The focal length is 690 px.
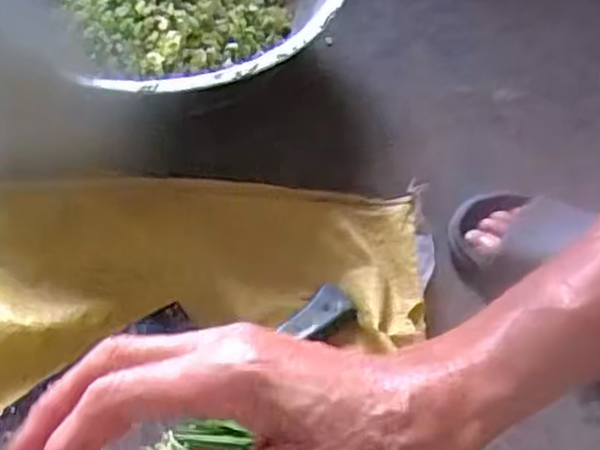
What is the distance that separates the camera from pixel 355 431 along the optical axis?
0.234 meters

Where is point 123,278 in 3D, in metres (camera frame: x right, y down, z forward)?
(-0.138, 0.042, 0.526)

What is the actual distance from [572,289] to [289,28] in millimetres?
466

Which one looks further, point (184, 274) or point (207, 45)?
point (207, 45)

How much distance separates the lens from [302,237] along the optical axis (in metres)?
0.572

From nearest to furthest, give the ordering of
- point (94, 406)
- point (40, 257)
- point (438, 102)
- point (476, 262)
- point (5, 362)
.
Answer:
point (94, 406) → point (5, 362) → point (40, 257) → point (476, 262) → point (438, 102)

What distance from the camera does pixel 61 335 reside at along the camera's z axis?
48.1 centimetres

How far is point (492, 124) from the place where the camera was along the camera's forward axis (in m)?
0.698

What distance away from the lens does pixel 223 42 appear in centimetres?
63.1

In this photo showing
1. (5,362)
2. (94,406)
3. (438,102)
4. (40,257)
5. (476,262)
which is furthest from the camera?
(438,102)

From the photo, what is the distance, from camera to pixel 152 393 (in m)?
0.228

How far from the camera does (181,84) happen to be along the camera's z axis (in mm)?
510

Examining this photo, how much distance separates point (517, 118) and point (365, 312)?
0.296m

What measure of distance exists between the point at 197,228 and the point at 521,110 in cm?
36.2

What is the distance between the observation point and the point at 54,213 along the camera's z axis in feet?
1.735

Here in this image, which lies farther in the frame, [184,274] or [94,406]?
[184,274]

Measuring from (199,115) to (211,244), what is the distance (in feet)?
0.495

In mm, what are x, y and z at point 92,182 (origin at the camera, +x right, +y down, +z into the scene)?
(-170, -35, 548)

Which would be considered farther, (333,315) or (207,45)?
(207,45)

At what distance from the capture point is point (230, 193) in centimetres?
57.0

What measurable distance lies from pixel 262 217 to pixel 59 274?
0.170 m

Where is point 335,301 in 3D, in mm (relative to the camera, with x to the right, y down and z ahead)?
(26, 58, 537)

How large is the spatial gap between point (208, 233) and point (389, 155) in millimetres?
227
